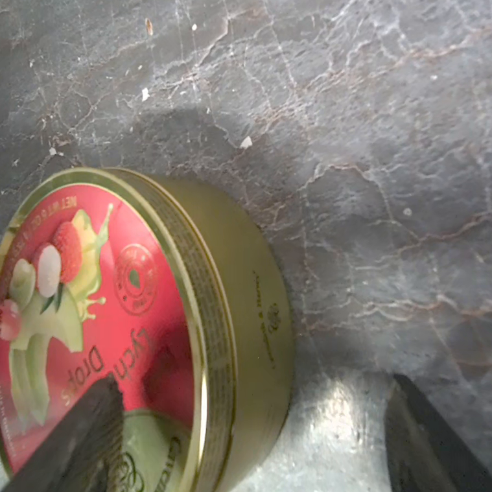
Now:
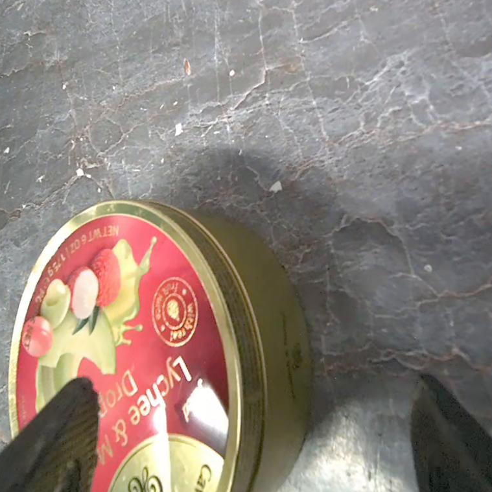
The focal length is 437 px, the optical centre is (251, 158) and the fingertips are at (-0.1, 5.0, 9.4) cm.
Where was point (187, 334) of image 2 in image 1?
[148, 302]
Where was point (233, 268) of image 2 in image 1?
[196, 229]
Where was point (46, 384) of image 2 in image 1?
[19, 367]
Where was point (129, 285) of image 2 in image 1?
[90, 257]
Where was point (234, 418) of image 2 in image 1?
[199, 385]
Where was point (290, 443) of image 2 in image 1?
[273, 408]
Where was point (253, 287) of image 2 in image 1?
[219, 248]
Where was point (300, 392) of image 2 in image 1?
[280, 355]
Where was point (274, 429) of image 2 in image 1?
[249, 395]
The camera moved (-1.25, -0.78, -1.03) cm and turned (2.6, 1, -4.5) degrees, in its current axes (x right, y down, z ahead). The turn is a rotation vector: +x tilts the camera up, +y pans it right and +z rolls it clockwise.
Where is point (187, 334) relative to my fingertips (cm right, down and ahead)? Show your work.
Match in image 1: (148, 302)
Lens distortion: small
With the camera's turn undone = (148, 302) rotated by (-2.6, -1, 4.5) degrees = (126, 316)
Disparity in x = 126 - 187 = -61 px
Pixels from centre = 126 - 251 = -125 px
Depth = (focal length · move right - pixels from centre · move ahead) / disparity = (437 · (-1.25) - (-125) · (-1.03)) / (-61) = (-546.25 - 128.75) / (-61) = -675 / (-61) = 11.1 cm
Right of the camera ≈ -1.6 cm
Down from the camera ≈ 4.2 cm
Offset = (right, down, depth) - fingertips = (-1.6, 4.2, 11.1) - (-0.1, 5.0, 9.4) = (-1.5, -0.8, 1.7) cm
Would closing now pinch that exact spot? no
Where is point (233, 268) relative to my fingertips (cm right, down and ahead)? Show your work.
Match in image 1: (196, 229)
Lens distortion: small
With the camera's turn undone = (196, 229) rotated by (-2.6, -1, 4.5) degrees = (182, 245)
Disparity in x = 182 - 233 = -51 px
Pixels from centre = 182 - 251 = -69 px
Depth = (focal length · move right - pixels from centre · move ahead) / disparity = (437 · (-1.25) - (-69) · (-1.03)) / (-51) = (-546.25 - 71.07) / (-51) = -617.32 / (-51) = 12.1 cm
Right of the camera ≈ -0.5 cm
Down from the camera ≈ 2.8 cm
Offset = (right, down, depth) - fingertips = (-0.5, 2.8, 12.1) - (-0.1, 5.0, 9.4) = (-0.4, -2.2, 2.7) cm
Would closing now pinch that exact spot? no
